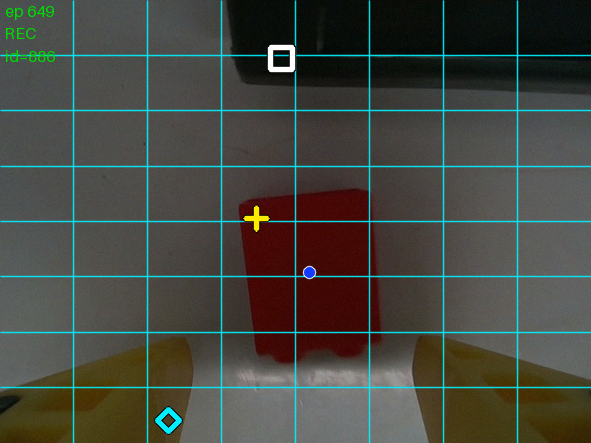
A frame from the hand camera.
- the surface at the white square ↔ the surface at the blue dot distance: 4.7 centimetres
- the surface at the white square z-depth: 6.3 centimetres
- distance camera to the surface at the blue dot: 8.7 centimetres
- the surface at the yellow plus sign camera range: 8.5 centimetres
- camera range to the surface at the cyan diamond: 8.0 centimetres
